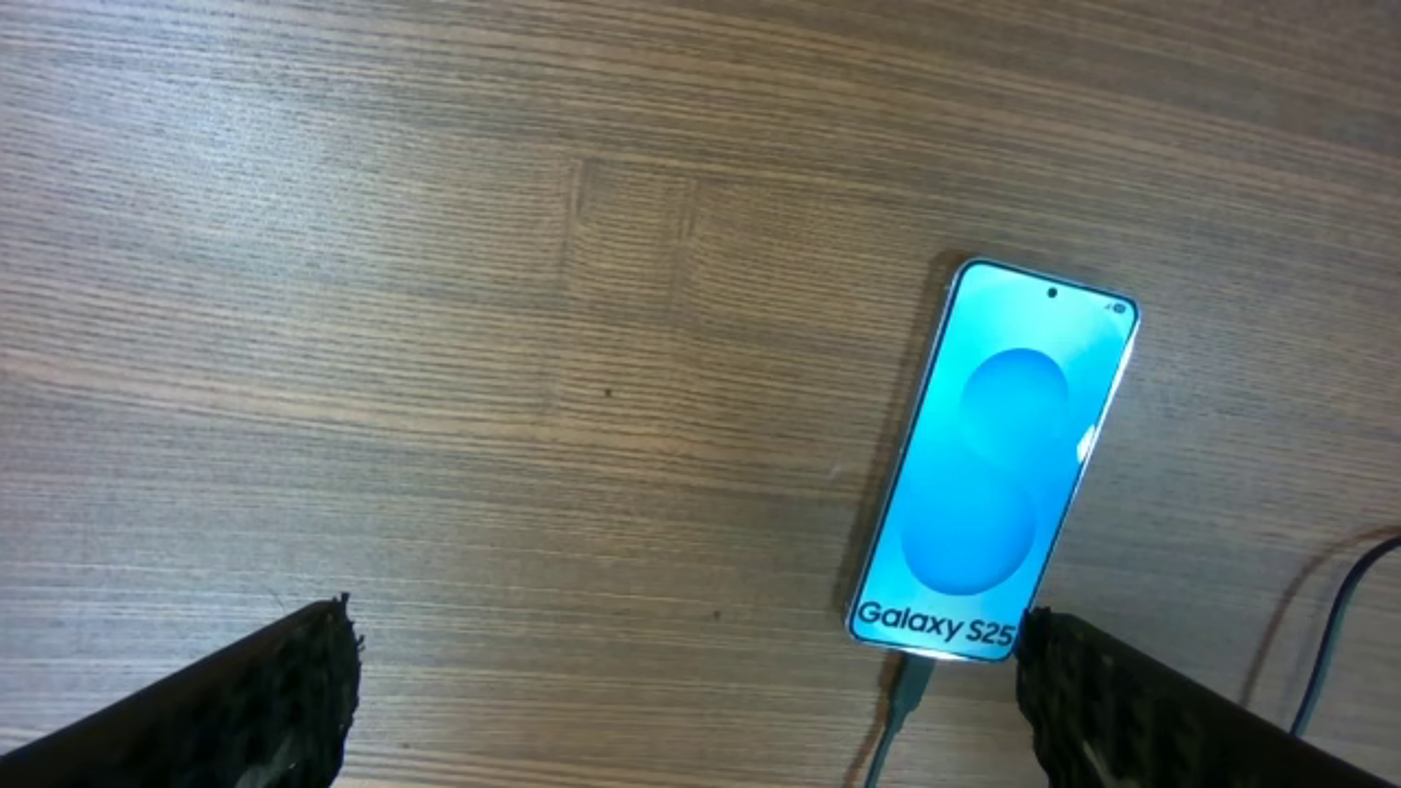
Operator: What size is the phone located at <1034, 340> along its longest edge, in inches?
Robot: 5.7 inches.
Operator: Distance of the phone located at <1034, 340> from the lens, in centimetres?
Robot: 24.4 centimetres.
